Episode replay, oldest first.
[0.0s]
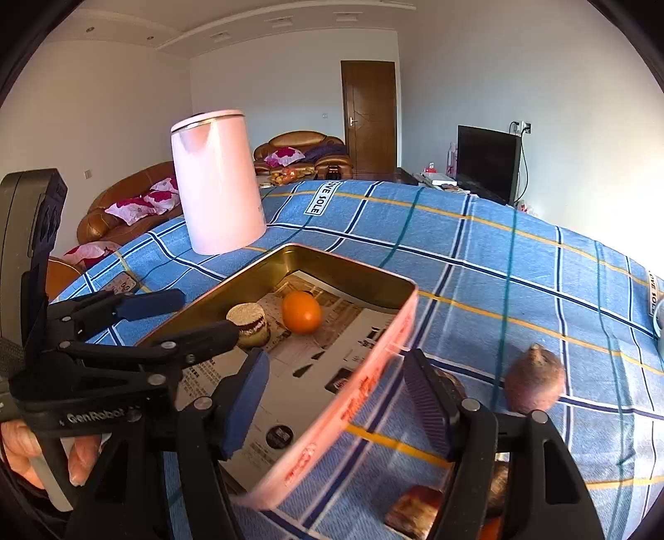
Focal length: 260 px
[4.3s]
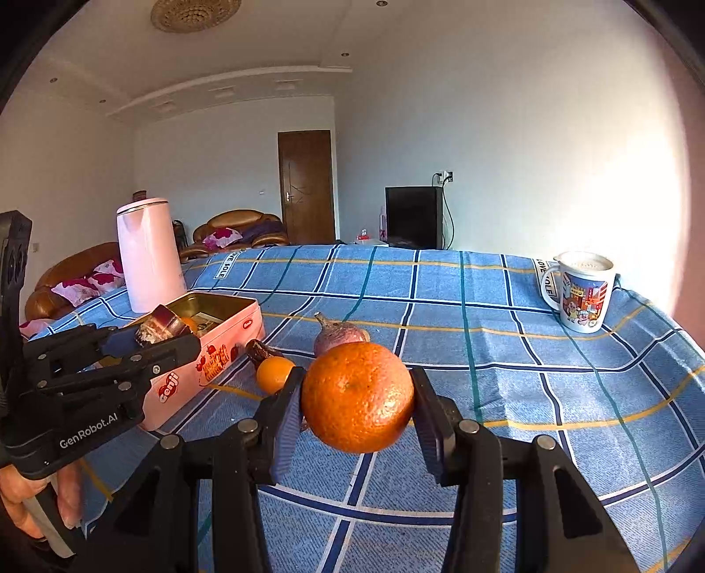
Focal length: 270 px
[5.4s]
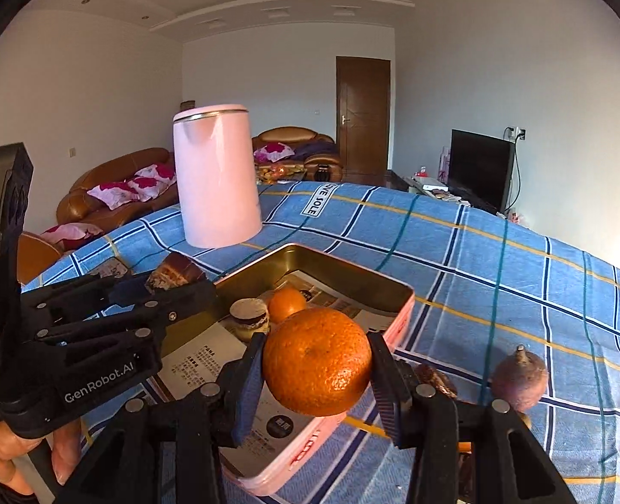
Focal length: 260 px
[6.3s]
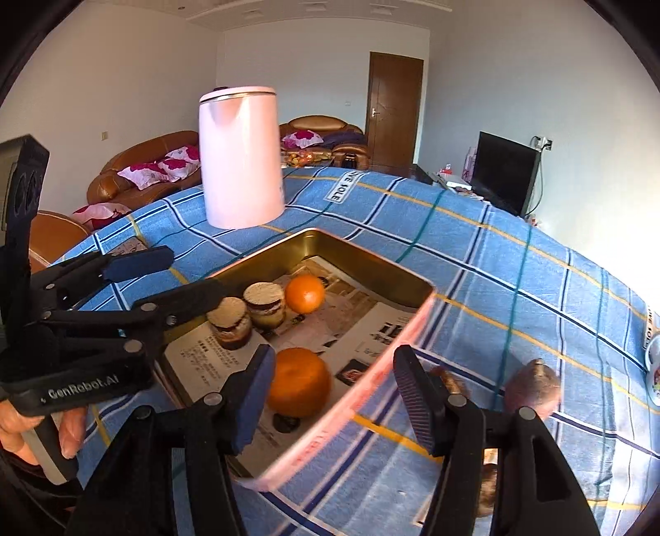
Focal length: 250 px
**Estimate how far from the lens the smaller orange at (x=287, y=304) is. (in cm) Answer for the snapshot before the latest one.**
22.9 cm

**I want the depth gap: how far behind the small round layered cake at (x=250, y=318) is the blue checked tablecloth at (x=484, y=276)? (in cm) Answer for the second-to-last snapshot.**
8.2 cm

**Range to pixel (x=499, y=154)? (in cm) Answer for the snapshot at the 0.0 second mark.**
118.5 cm

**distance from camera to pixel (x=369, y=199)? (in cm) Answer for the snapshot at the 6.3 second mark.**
38.5 cm

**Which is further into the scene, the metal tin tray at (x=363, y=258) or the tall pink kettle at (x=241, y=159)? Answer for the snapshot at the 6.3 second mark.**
the tall pink kettle

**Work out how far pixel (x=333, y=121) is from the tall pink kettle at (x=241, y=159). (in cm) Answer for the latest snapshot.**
372.6 cm

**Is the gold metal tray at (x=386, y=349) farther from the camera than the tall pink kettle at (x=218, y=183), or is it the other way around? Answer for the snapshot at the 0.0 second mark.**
the tall pink kettle

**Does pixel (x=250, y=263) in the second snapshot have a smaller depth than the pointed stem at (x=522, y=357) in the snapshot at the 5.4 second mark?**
no

